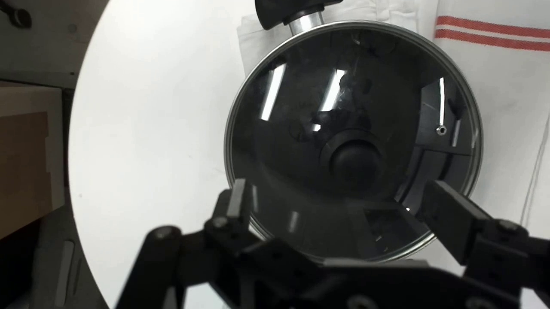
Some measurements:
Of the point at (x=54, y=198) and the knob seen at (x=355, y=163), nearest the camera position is the knob seen at (x=355, y=163).
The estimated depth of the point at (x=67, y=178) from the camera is 0.817 meters.
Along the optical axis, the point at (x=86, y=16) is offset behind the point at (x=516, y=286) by 1.197 meters.
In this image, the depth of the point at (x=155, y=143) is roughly 0.459 meters.
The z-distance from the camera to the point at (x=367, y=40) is 0.331 meters.
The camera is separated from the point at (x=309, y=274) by 0.084 meters.
